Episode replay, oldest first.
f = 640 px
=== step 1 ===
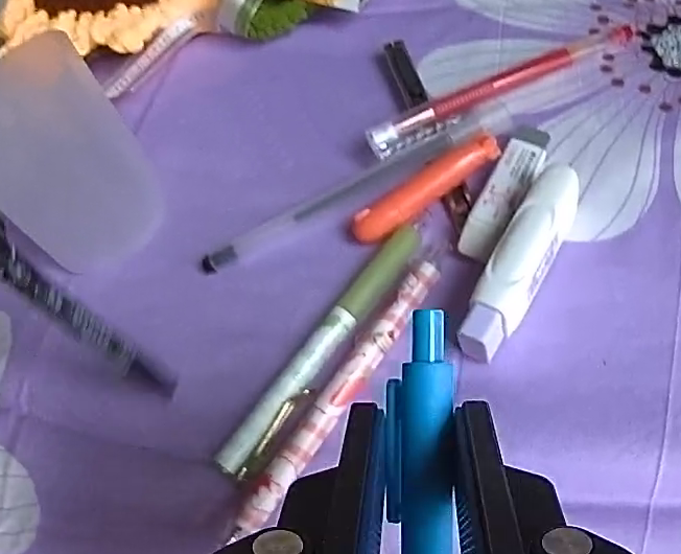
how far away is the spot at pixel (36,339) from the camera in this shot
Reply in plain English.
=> I'd estimate 29.2cm.
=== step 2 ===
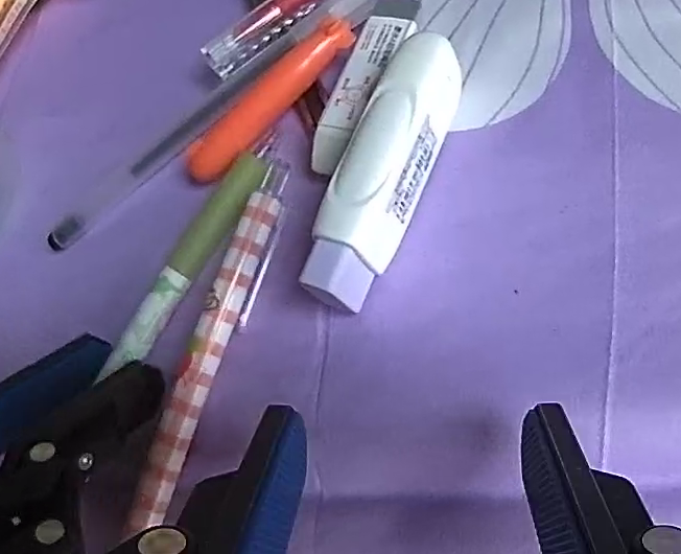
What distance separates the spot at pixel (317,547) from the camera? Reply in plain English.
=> Somewhere near 15.1cm.
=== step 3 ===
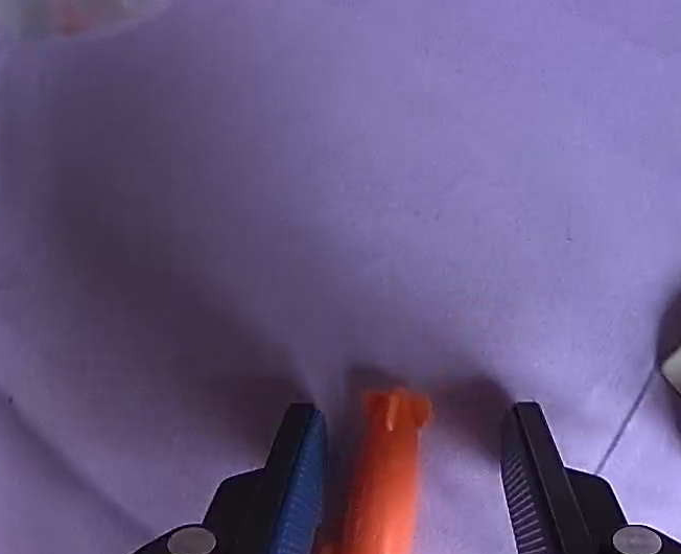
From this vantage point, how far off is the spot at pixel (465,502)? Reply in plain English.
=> I'd say 12.3cm.
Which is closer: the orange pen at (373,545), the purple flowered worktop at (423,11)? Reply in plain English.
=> The closer one is the orange pen.
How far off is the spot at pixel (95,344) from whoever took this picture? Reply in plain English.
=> Approximately 14.3cm.
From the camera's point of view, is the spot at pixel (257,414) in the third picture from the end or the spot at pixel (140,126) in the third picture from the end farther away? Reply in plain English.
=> Farther: the spot at pixel (140,126) in the third picture from the end
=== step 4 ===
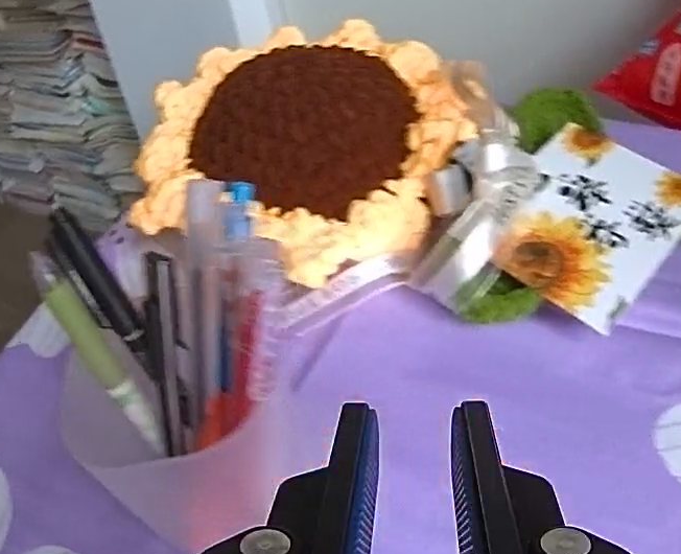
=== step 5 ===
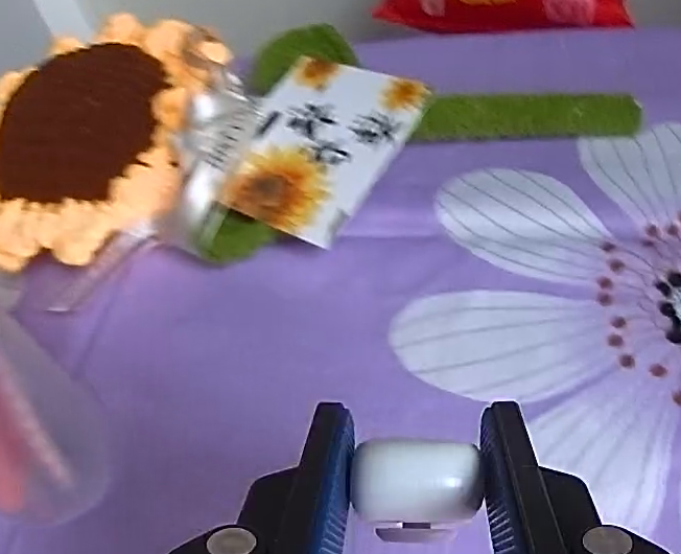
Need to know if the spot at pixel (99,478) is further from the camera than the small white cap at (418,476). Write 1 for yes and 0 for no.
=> 1
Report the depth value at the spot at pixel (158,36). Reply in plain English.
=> I'd estimate 39.8cm.
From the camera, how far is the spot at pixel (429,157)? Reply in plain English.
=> Estimated at 33.2cm.
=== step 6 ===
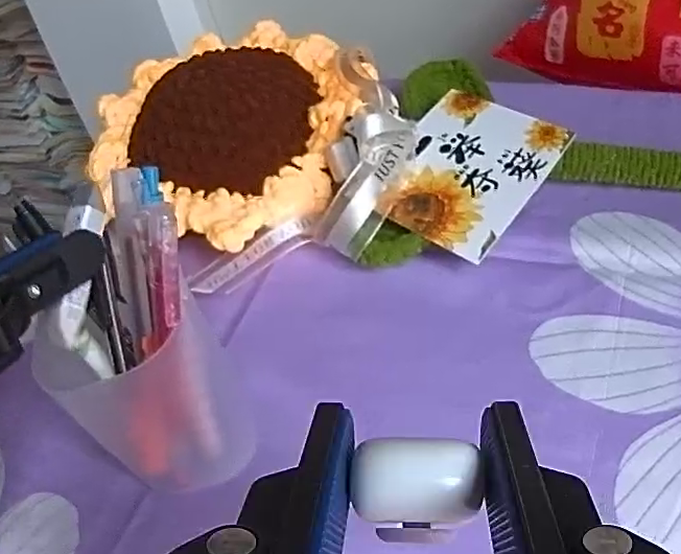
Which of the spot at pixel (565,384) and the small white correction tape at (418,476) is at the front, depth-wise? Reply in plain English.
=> Closer: the small white correction tape at (418,476)
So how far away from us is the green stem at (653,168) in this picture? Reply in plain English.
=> It's roughly 33.5cm from the lens.
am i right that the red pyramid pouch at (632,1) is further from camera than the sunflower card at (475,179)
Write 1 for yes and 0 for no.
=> 1
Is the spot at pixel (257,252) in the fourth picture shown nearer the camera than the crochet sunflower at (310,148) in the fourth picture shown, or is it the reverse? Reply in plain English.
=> Looks like the spot at pixel (257,252) in the fourth picture shown.
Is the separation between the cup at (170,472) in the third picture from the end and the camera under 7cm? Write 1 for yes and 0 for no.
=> 0
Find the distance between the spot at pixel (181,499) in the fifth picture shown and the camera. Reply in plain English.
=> 25.3cm or so.
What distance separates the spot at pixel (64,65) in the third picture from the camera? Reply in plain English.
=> Around 16.3cm.
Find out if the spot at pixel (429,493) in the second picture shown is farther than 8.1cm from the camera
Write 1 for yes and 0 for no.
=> 1
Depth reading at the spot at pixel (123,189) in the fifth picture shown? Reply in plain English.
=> About 34.1cm.
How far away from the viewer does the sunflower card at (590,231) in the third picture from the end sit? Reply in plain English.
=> It's about 29.0cm away.
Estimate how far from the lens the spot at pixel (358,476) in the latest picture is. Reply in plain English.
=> 11.1cm, roughly.
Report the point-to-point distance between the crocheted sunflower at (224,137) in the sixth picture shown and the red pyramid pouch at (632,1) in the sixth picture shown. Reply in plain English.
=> Roughly 31.9cm in a straight line.
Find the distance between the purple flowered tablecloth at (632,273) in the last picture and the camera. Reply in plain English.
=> 31.4cm, roughly.
